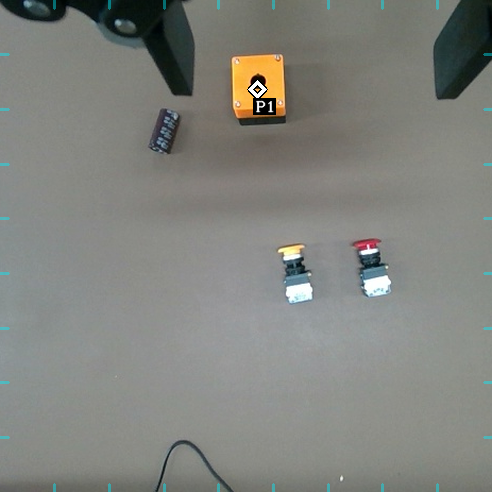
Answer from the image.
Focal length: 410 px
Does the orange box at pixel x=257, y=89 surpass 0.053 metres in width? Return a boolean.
true

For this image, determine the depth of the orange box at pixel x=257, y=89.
0.571 metres

